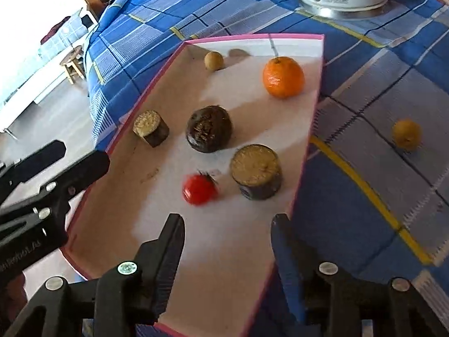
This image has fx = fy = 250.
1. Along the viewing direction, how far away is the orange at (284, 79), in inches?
The depth is 8.7 in.
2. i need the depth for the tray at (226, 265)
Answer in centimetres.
17.1 cm from the camera.
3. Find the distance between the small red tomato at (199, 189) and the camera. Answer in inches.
About 7.7 in.
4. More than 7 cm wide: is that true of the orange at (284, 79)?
No
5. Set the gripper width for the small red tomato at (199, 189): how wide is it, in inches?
Close to 1.1 in.
